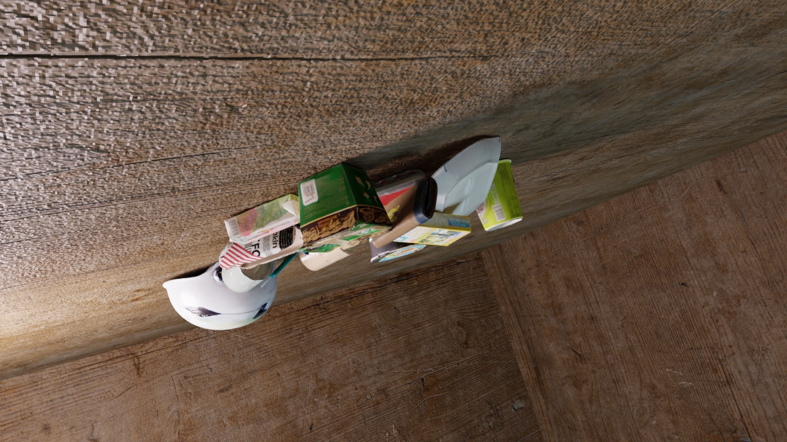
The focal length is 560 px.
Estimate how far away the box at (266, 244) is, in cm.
107.7
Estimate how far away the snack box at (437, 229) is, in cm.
99.0
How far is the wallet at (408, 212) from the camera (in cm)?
88.0
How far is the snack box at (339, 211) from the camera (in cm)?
82.9
